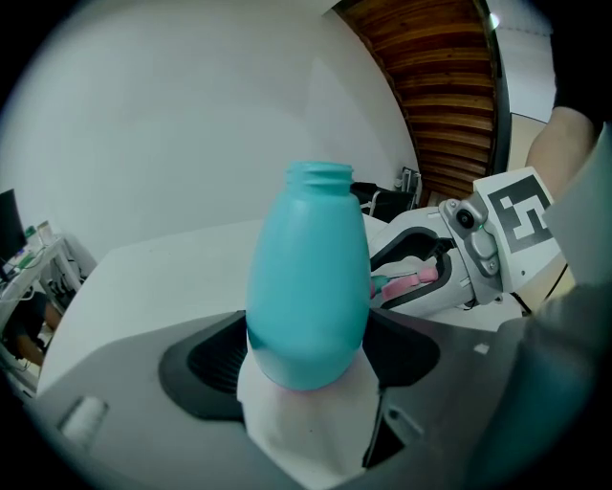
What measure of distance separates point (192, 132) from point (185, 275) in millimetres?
940

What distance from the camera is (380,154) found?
1.47 metres

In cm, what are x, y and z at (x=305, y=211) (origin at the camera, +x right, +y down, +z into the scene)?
(0.0, -1.2, 5.7)

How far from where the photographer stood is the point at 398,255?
0.15 meters

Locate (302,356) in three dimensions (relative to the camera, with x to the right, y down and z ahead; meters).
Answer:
(-0.002, 0.057, 0.061)

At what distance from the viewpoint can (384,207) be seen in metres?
0.98

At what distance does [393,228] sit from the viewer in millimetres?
141

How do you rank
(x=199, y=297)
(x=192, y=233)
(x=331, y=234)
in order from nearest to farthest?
(x=331, y=234)
(x=199, y=297)
(x=192, y=233)

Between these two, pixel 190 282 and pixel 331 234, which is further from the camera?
pixel 190 282

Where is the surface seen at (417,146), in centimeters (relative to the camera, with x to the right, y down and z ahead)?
(186.6, -160.2, 179.3)

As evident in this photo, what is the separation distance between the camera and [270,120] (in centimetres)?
79.6

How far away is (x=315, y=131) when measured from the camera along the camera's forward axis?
3.249 ft

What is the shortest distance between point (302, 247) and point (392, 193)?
114.6cm

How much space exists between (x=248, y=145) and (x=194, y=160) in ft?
1.16

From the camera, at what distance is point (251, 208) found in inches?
39.90

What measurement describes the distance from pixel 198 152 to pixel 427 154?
10.289 ft

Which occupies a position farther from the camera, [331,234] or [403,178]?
[403,178]

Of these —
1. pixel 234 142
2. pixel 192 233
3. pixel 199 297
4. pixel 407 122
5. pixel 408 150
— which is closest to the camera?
pixel 199 297

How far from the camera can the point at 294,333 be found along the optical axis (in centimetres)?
6.0

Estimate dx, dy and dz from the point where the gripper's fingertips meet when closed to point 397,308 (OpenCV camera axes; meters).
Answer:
(0.075, 0.007, 0.002)

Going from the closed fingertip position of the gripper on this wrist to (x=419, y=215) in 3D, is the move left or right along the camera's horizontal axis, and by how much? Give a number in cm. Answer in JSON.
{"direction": "right", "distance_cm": 11.3}

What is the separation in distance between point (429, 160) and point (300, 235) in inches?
125.89

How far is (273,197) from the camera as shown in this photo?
1.07 meters

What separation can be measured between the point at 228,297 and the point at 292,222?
0.16 metres

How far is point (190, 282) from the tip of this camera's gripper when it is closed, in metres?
0.19

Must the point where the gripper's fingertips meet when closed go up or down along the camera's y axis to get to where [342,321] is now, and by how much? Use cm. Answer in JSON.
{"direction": "up", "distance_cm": 1.8}

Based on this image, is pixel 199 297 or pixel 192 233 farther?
pixel 192 233
